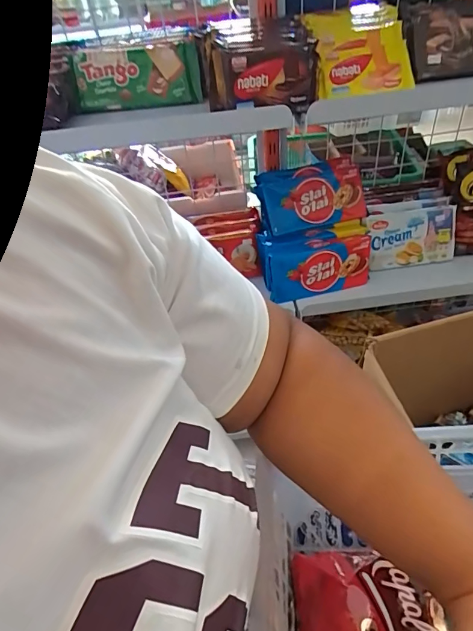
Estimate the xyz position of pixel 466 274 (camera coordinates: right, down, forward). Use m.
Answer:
(0.509, -0.090, 0.918)

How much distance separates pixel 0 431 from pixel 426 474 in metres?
0.262

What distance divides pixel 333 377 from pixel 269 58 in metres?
0.487

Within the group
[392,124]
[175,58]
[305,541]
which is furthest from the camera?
[392,124]

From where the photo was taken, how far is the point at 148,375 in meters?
0.204

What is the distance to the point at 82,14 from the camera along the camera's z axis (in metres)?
2.174

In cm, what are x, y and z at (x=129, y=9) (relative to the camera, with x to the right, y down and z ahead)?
(-55.6, -159.4, 215.6)

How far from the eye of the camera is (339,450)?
0.965 feet

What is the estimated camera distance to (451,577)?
9.66 inches

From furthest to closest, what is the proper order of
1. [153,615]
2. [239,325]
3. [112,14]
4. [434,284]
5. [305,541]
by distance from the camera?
[112,14] > [434,284] > [305,541] > [239,325] > [153,615]

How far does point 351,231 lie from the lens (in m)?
0.910

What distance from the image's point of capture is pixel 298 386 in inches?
12.32

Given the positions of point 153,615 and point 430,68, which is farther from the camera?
point 430,68

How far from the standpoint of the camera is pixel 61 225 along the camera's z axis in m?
0.198

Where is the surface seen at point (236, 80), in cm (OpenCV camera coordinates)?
(0.0, -32.8, 57.9)

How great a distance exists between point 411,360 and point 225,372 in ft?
1.936

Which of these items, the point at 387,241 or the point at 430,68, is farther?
the point at 387,241

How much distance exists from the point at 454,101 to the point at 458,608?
68.0 centimetres

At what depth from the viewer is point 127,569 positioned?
0.551 feet

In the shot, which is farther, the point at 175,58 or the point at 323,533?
the point at 175,58

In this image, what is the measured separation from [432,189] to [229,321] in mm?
928

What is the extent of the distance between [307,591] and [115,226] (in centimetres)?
37.0

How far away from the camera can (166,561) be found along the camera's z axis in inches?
6.96
